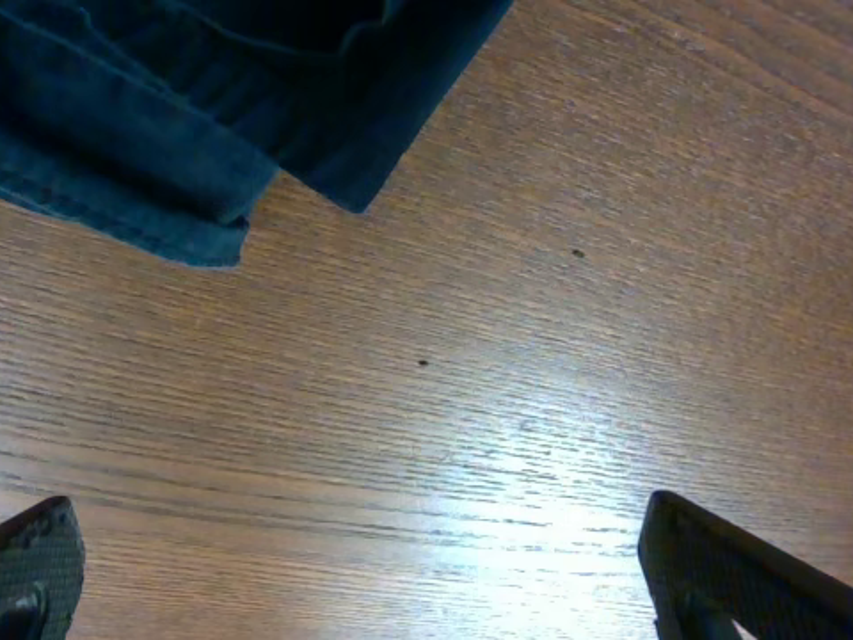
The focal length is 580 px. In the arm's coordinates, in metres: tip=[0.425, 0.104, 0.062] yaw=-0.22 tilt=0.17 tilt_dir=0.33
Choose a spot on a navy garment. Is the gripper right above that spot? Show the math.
Navy garment: pixel (121, 112)
Spot straight below the gripper: (327, 351)
Error right in the image ≈ -0.038 m
Error up in the image ≈ 0.063 m
Image right, in the arm's axes = (cos(yaw), sin(yaw)) = (cos(-0.22), sin(-0.22)) = (0.976, -0.218)
Image up, in the arm's axes = (-sin(yaw), cos(yaw)) = (0.218, 0.976)
Move = error right * image right + error up * image up = -0.038 * (0.976, -0.218) + 0.063 * (0.218, 0.976) = (-0.023, 0.070) m
Target = tip + move = (0.425, 0.104) + (-0.023, 0.070) = (0.402, 0.174) m
Length of the move = sqrt((-0.023)^2 + 0.070^2) = 0.074 m
Lined up (within 0.02 m)? 0.074 >= 0.02, so no
